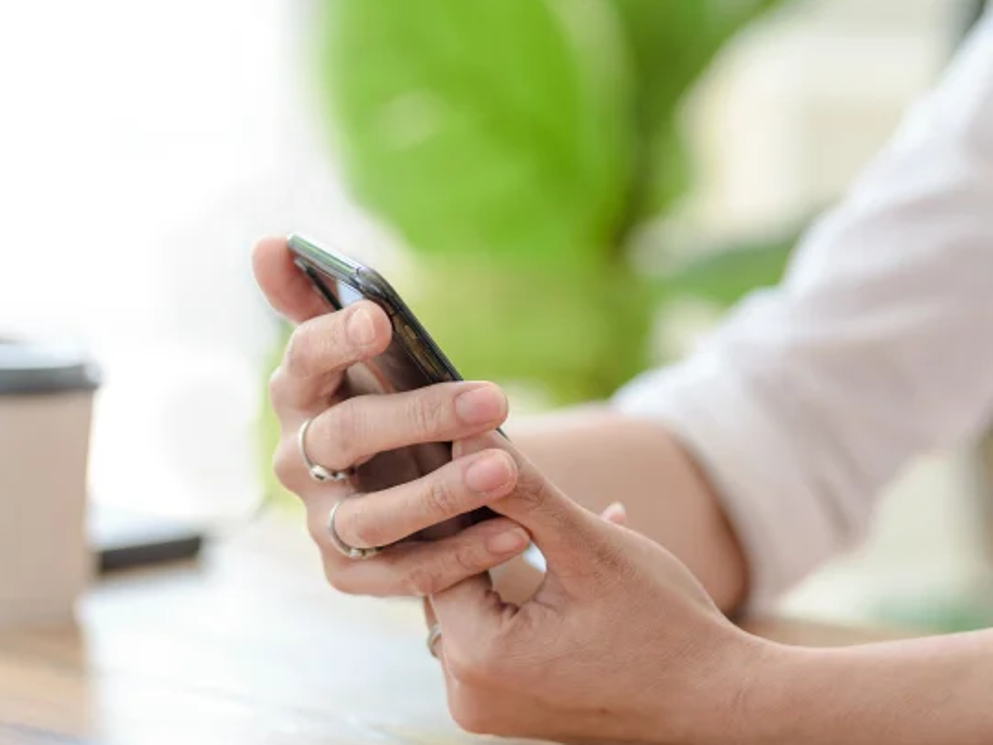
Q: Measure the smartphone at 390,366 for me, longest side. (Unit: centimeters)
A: 14.5 cm
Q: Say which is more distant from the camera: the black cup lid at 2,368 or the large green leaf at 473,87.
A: the large green leaf
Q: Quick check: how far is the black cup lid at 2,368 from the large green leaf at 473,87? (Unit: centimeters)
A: 103.1 cm
